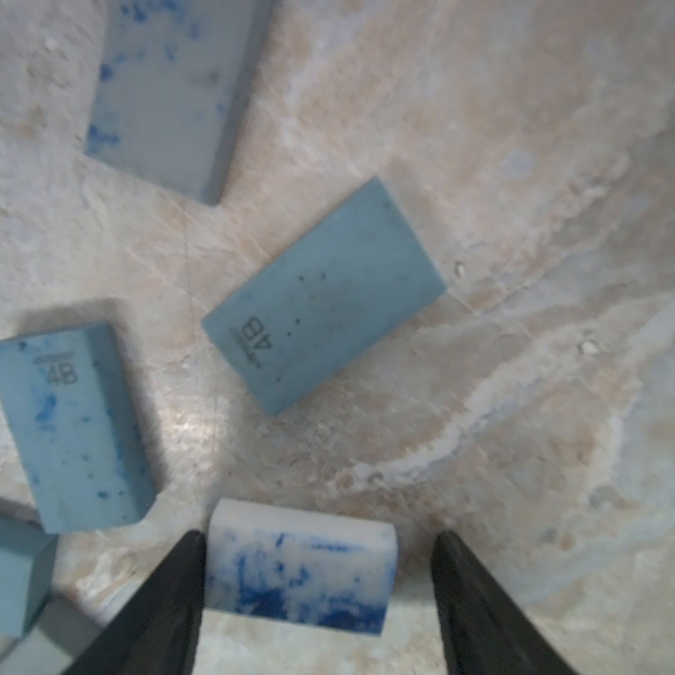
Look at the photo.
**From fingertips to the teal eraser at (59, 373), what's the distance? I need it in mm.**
73

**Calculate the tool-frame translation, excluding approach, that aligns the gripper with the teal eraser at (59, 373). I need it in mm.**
left 57 and up 45

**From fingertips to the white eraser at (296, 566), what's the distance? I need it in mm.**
9

